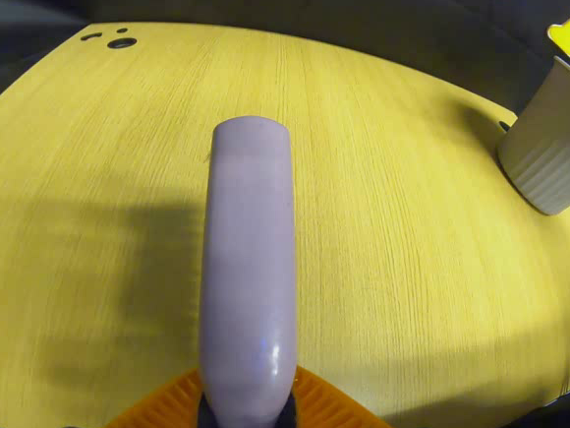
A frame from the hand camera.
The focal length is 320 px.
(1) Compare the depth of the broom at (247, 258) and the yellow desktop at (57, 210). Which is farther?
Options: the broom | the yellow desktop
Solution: the yellow desktop
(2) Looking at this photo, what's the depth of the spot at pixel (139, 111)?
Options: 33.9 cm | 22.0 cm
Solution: 33.9 cm
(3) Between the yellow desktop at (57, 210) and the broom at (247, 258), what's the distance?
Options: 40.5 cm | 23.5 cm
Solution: 23.5 cm
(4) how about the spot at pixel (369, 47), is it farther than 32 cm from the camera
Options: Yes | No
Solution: Yes
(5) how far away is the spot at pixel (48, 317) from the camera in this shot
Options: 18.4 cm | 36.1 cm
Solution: 18.4 cm
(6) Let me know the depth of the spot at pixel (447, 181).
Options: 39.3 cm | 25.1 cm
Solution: 39.3 cm
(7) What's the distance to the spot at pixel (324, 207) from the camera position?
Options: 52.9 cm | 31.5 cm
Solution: 31.5 cm
